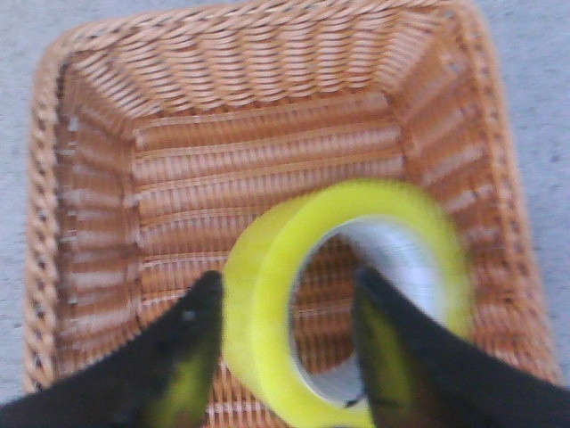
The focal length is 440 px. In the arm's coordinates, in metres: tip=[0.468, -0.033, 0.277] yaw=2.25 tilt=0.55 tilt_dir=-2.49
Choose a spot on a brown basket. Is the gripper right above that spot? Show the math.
Brown basket: at (181, 120)
Going straight down, the gripper lands at: (277, 307)
Offset right in the image ≈ -0.063 m
Offset up in the image ≈ 0.107 m
Image right, in the arm's axes = (cos(yaw), sin(yaw)) = (cos(2.25), sin(2.25)) = (-0.628, 0.778)
Image up, in the arm's axes = (-sin(yaw), cos(yaw)) = (-0.778, -0.628)
Move = offset right × image right + offset up × image up = -0.063 × (-0.628, 0.778) + 0.107 × (-0.778, -0.628) = (-0.044, -0.116) m
New position = tip + move = (0.468, -0.033) + (-0.044, -0.116) = (0.424, -0.149) m
Length of the move = √((-0.044)² + (-0.116)²) = 0.124 m
Lined up (within 0.02 m)? 0.124 ≥ 0.02, so no
